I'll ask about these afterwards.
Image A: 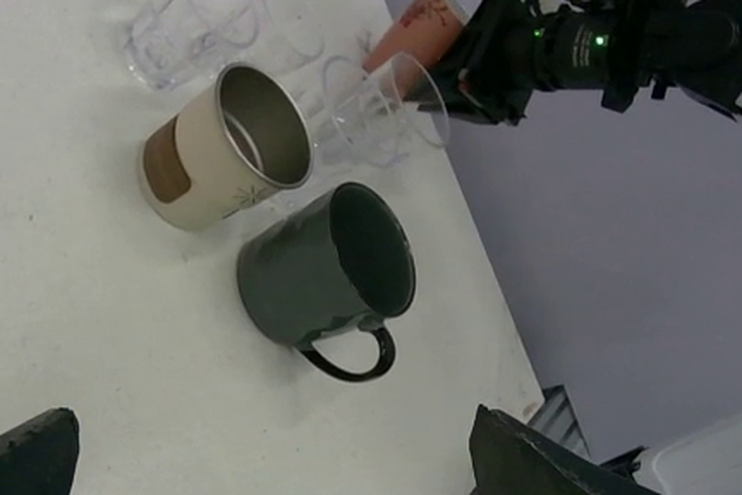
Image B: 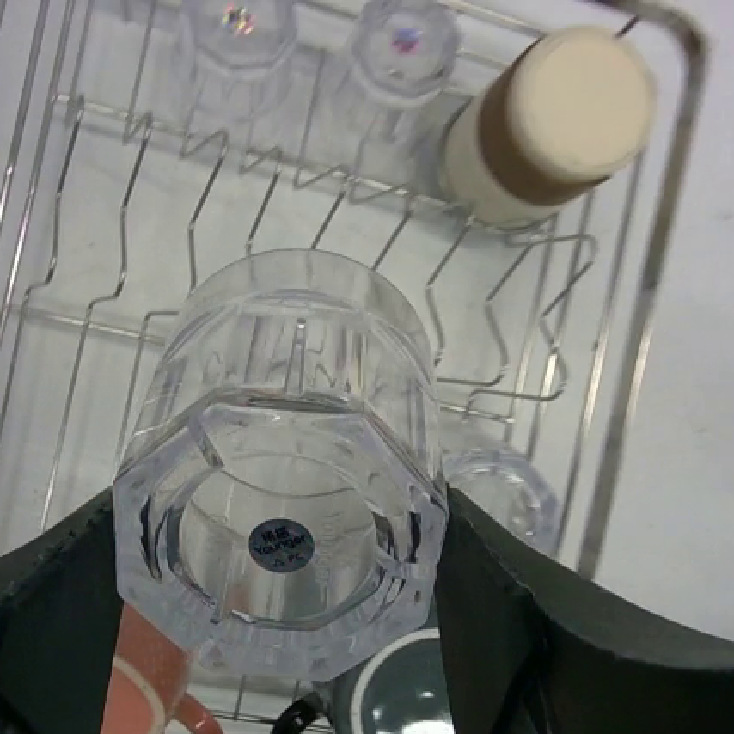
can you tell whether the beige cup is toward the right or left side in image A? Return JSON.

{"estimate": "left"}

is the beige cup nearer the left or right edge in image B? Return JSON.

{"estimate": "right"}

